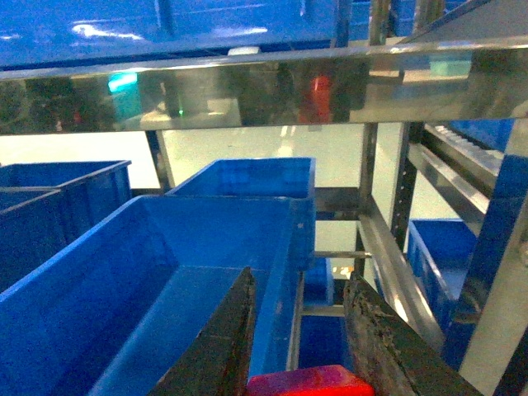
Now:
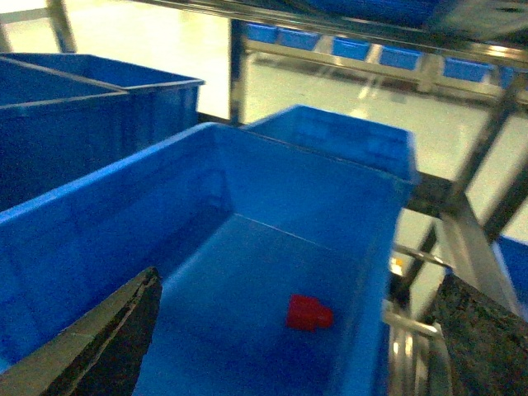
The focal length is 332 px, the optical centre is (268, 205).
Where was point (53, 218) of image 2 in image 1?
[18, 306]
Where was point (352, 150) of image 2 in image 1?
[272, 185]
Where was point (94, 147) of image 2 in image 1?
[39, 245]
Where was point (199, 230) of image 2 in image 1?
[151, 288]
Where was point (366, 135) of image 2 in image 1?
[280, 170]
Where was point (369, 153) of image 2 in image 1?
[286, 183]
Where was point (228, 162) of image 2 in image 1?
[162, 224]
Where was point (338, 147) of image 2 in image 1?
[260, 185]
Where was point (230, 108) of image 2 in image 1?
[159, 178]
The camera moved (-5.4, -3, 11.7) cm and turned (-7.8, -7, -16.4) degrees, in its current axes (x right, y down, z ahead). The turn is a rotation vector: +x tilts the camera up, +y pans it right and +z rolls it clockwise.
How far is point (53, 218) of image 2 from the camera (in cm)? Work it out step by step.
In image 1: (18, 306)
Lens distortion: small
Corrected for the turn = (18, 306) rotated by (7.8, 7, 16.4) degrees = (70, 192)
Shift in y = 192 - 218 = -26 px
Pixels from centre = 192 - 205 = -13 px
Depth = (focal length · move down - pixels from centre · move ahead) / shift = (332 · (-3) - (-13) · 11.7) / (-26) = (-996 - (-152.1)) / (-26) = -843.9 / (-26) = 32.5 cm
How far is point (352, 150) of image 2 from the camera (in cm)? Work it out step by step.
In image 1: (272, 185)
Lens distortion: small
Corrected for the turn = (272, 185) rotated by (7.8, 7, 16.4) degrees = (325, 147)
Shift in x = 325 - 352 = -27 px
Pixels from centre = 325 - 268 = 57 px
Depth = (focal length · move right - pixels from centre · move ahead) / shift = (332 · (-5.4) - 57 · 11.7) / (-27) = (-1792.8 - 666.9) / (-27) = -2459.7 / (-27) = 91.1 cm
